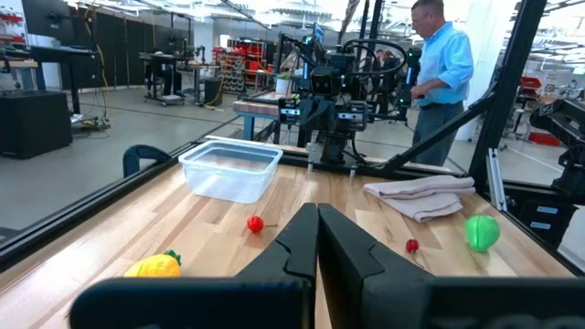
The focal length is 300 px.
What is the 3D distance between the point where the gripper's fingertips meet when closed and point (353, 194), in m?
0.537

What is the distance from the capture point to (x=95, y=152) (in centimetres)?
343.8

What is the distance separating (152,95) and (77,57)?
1453 millimetres

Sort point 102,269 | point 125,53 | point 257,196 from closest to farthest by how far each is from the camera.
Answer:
point 102,269 < point 257,196 < point 125,53

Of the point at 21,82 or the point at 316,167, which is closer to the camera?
the point at 316,167

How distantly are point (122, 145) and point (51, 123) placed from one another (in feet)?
2.441

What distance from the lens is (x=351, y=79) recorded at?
611mm

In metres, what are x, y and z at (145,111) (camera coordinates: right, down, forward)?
(-2.672, -0.997, 5.287)

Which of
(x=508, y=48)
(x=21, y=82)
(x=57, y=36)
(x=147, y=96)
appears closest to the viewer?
(x=508, y=48)

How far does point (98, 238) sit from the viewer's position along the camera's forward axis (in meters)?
0.393

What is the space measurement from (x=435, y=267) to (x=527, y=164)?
14.511 ft

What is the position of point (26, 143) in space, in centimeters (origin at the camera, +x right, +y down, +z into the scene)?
(-279.6, -25.5, 304.9)

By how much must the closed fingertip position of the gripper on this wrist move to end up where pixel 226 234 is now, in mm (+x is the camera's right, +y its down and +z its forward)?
(-111, 80, 327)

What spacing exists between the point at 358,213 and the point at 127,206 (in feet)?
1.311

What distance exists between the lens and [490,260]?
445 mm

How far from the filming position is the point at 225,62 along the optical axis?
516.1 centimetres

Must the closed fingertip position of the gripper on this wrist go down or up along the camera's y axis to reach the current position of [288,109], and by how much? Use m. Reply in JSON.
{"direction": "up", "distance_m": 0.150}

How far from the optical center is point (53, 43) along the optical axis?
3.923 metres

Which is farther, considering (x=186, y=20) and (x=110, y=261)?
(x=186, y=20)

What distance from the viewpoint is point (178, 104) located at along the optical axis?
18.416 feet

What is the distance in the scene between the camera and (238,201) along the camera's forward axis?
21.39 inches

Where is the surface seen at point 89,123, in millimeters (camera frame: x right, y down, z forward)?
(-2823, -600, 4028)

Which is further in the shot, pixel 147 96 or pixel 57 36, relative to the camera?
pixel 147 96

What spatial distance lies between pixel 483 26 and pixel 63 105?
5.075m

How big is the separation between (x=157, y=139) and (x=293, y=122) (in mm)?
3771

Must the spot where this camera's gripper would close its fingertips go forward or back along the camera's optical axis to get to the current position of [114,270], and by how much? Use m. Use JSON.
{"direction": "forward", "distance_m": 0.232}

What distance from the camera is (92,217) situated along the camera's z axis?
1.441ft
